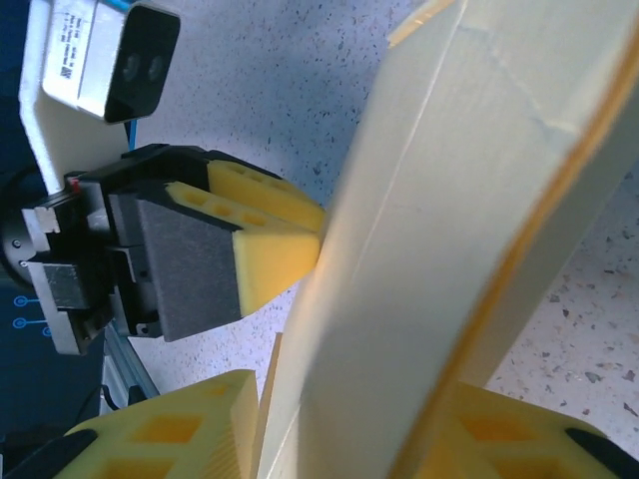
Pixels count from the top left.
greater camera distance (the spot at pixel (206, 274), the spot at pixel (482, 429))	spot at pixel (206, 274)
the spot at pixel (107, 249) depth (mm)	143
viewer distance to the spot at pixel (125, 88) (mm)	141
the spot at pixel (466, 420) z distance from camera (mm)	68
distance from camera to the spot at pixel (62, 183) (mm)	148
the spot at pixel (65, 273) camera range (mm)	133
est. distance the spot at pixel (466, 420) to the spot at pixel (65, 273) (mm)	132
